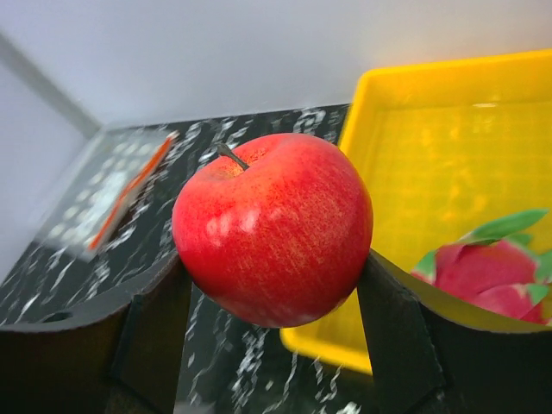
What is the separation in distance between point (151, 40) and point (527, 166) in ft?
1.814

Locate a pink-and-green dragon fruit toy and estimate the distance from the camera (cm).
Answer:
(488,269), 23.8 cm

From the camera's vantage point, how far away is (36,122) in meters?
0.688

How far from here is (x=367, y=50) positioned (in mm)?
452

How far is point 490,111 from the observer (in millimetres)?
419

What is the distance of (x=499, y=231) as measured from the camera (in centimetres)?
30.1

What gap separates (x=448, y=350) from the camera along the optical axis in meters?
0.068

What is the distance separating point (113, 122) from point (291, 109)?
44.8 centimetres

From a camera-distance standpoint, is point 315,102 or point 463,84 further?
point 315,102

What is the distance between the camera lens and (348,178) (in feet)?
0.389

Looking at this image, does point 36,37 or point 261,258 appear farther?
point 36,37

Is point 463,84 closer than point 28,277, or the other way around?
point 463,84

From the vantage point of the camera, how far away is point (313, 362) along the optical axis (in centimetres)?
33.6

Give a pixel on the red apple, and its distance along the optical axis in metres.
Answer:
[274,228], 0.103 metres

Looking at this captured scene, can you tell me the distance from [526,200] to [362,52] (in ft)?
0.893

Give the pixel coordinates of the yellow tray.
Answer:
(431,137)

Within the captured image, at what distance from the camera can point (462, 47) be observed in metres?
0.413

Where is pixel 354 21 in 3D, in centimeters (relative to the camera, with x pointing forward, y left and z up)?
(42.2, -9.4, 23.9)

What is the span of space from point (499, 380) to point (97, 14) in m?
0.652

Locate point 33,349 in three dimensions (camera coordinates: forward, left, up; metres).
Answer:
(0.050, 0.037, -0.021)
